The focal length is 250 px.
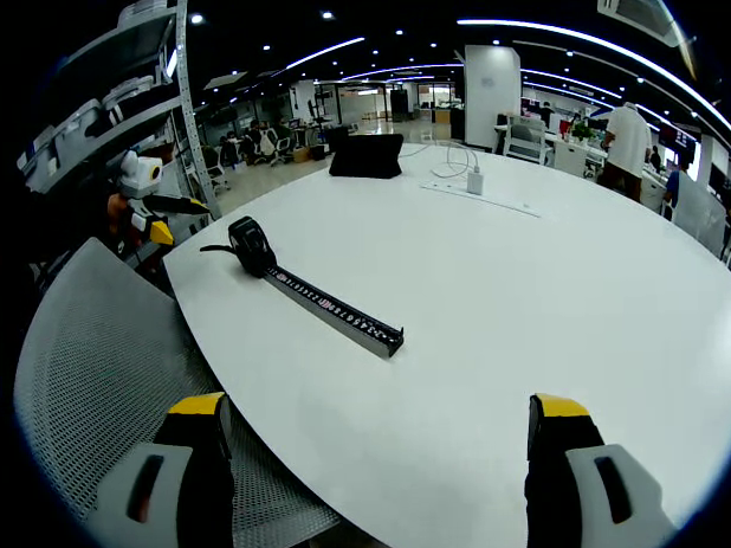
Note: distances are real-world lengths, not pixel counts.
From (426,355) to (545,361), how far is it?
0.437 ft

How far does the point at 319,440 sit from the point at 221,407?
129 millimetres

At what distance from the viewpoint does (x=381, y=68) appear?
4.979m

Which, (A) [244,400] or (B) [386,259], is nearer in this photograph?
(A) [244,400]

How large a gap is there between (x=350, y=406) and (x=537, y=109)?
21.101ft

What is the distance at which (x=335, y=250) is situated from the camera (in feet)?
1.344

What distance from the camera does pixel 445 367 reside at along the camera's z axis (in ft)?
0.730

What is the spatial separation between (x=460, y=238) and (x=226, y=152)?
230.03 inches

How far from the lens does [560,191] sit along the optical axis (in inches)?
22.54

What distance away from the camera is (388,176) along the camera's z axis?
2.219 feet

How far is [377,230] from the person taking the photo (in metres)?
0.446

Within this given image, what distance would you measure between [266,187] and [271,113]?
3.477 meters

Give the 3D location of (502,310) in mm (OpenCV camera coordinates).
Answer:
(163, 43, 266)

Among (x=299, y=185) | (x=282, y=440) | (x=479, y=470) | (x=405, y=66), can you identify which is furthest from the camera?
(x=405, y=66)

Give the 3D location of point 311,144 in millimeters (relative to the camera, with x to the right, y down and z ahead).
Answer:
(-1128, -2686, 4659)

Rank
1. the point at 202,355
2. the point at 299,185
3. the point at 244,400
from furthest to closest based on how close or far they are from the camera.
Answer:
the point at 299,185, the point at 202,355, the point at 244,400

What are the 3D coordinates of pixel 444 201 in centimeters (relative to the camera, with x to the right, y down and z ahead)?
(17.4, -16.1, 52.3)

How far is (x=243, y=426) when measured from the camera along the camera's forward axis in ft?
0.656

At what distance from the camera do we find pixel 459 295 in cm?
29.6

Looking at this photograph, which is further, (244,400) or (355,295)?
(355,295)

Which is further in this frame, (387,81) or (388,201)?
(387,81)

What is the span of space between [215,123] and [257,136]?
1.562m

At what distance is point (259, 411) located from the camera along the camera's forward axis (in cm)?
20.3
